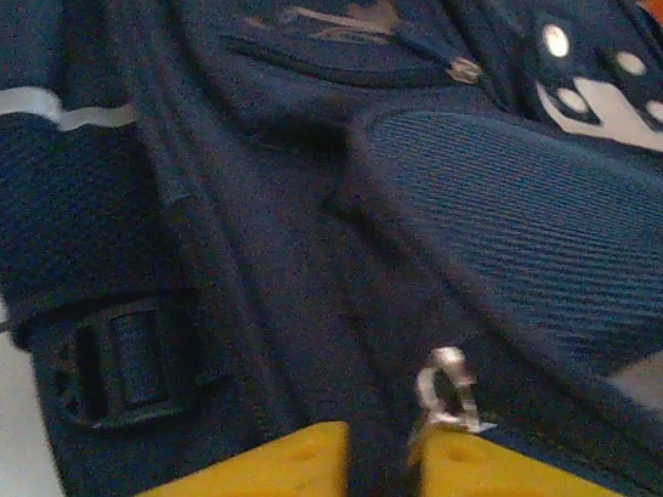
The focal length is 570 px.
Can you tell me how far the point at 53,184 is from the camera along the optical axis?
0.189 m

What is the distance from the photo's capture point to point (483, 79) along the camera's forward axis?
24.0 centimetres

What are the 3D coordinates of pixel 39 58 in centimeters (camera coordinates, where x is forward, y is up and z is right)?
(20.1, 6.6, -10.1)

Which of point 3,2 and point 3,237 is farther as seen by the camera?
point 3,2

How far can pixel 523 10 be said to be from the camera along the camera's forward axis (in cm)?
26.6

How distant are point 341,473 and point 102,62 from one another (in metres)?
0.186

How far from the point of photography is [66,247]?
183mm

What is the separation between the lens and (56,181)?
190 mm

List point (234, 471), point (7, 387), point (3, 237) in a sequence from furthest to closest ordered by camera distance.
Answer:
point (7, 387), point (3, 237), point (234, 471)

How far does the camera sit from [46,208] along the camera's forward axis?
0.185 m

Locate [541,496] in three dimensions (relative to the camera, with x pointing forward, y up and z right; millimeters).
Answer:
(68, -31, 26)

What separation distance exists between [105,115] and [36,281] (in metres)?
0.063

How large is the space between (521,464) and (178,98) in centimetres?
15.7

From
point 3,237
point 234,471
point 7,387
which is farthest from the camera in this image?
point 7,387

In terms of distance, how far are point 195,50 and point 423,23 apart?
105 mm

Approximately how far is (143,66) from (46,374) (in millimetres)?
103

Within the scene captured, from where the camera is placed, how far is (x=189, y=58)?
19.8 centimetres

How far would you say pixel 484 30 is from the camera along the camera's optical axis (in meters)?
0.254

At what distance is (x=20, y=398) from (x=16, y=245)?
0.218 feet

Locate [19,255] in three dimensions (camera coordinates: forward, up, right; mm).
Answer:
(181, -2, -97)

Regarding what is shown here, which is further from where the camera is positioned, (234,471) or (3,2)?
(3,2)

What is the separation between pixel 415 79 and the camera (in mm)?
225
